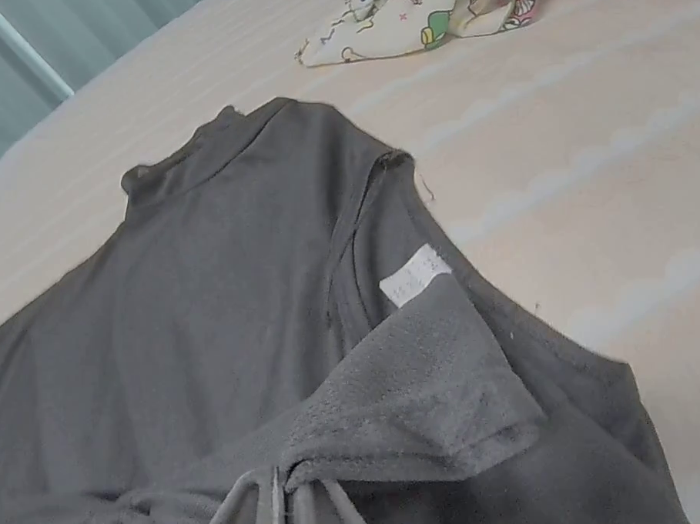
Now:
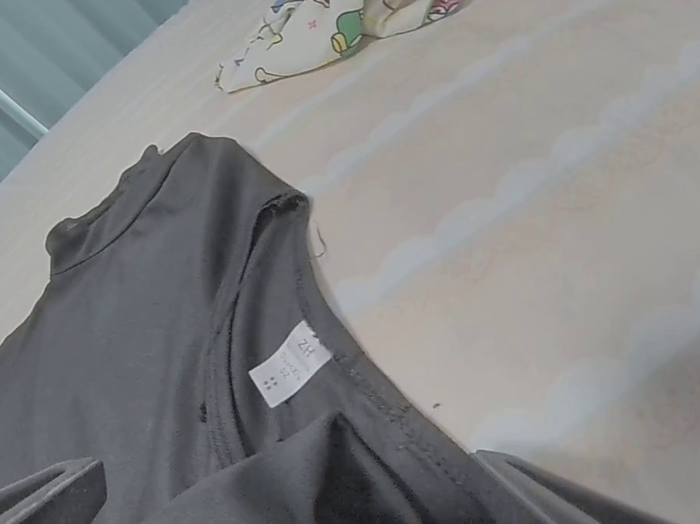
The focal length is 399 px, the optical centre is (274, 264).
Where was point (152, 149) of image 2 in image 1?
[229, 109]
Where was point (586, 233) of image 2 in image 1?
[636, 198]
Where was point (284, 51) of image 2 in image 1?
[374, 36]
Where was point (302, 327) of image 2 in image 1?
[425, 249]
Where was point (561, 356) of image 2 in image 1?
[623, 275]
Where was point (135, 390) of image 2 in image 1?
[247, 306]
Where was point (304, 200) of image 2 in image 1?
[409, 158]
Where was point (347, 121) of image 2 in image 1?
[438, 101]
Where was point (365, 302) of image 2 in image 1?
[472, 236]
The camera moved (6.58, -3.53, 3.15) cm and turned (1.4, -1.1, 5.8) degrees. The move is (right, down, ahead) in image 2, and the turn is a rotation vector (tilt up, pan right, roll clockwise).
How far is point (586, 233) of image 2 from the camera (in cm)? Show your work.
In image 1: (636, 198)
Lens distortion: too large to triangulate
Depth by eye: about 11.7 cm
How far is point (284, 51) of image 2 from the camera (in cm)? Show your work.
In image 1: (374, 36)
Lens distortion: too large to triangulate
Depth by eye: about 29.1 cm
